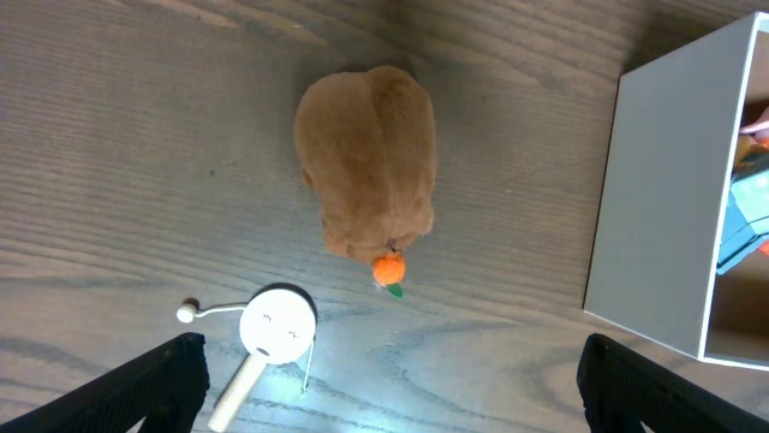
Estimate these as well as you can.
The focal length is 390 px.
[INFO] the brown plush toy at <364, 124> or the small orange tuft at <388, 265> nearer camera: The brown plush toy
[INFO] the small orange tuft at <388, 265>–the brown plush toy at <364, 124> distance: 8.5 centimeters
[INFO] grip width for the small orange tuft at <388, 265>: 2.0 centimeters
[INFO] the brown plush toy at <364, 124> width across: 7.3 centimeters
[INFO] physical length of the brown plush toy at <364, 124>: 12.3 centimeters
